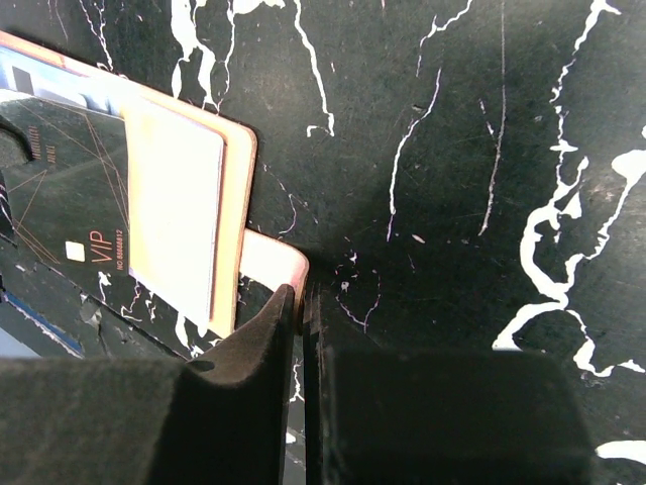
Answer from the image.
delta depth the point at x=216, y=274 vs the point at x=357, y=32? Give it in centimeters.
6.3 cm
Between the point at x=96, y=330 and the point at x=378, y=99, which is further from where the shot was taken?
The point at x=96, y=330
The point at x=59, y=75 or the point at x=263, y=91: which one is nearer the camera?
The point at x=263, y=91
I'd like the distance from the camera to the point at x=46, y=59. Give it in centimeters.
17.1 cm
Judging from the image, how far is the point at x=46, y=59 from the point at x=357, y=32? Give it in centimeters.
14.5 cm
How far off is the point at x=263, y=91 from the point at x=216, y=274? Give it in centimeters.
8.0 cm
